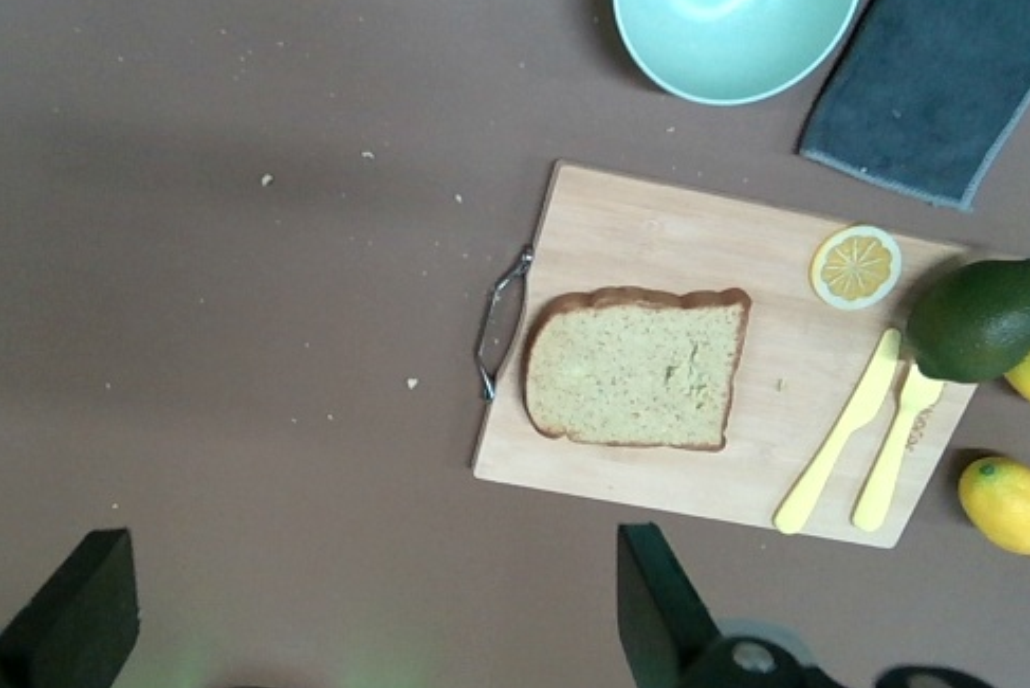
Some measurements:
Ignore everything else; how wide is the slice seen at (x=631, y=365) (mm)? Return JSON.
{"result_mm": 137}
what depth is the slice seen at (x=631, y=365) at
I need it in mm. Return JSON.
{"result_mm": 531}
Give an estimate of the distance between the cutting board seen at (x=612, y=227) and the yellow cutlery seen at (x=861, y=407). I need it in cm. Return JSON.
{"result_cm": 22.6}
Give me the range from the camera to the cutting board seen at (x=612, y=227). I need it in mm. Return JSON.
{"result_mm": 516}
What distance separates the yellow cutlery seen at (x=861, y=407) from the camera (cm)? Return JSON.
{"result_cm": 56.2}
